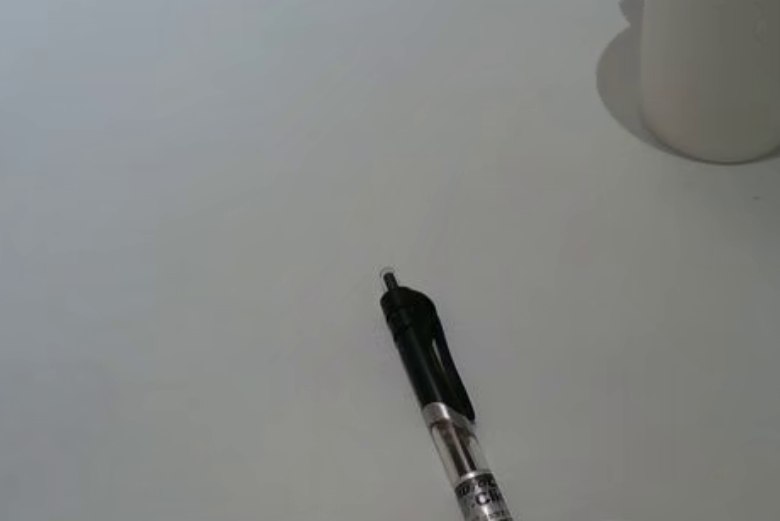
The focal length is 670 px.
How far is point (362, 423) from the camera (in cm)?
19.8
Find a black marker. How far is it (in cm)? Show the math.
Location: (407, 311)
Opposite edges: (455, 489), (493, 475)
Span in the image = sqrt((493 - 455)^2 + (489 - 475)^2) = 40 px
Real span ≈ 1.1 cm
Distance from the camera = focal length * real span / span in the image = 670 * 1.1 / 40 = 18.4 cm
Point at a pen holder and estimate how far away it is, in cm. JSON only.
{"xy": [750, 19], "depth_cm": 19.2}
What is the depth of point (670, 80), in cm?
22.9
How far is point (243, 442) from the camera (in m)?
0.20
